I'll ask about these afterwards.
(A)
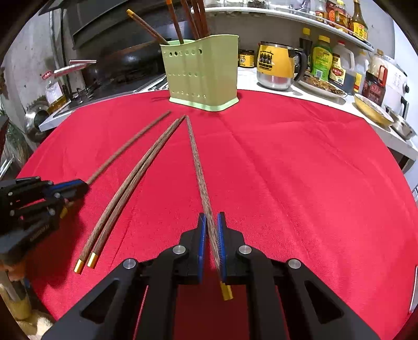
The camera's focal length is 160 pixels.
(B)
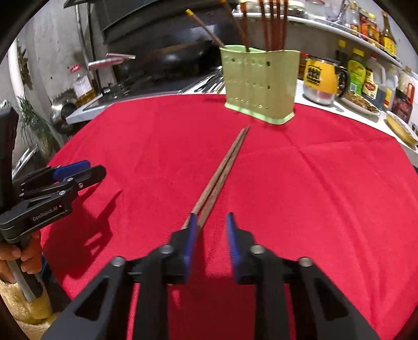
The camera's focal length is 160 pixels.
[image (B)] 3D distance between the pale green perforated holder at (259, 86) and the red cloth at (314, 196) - 19.6 cm
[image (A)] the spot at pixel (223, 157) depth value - 18.5 cm
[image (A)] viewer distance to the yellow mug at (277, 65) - 29.8 cm
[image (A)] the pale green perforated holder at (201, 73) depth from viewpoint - 22.2 cm
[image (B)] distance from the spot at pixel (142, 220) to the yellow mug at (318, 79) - 47.2 cm
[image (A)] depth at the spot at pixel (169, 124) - 24.4 cm
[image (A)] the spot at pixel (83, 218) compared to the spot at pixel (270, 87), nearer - The spot at pixel (83, 218)
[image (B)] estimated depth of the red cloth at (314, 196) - 15.6 cm
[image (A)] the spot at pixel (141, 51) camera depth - 40.2 cm
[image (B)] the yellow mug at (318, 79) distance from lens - 28.0 cm
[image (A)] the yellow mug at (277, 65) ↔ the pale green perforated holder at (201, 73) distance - 22.1 cm
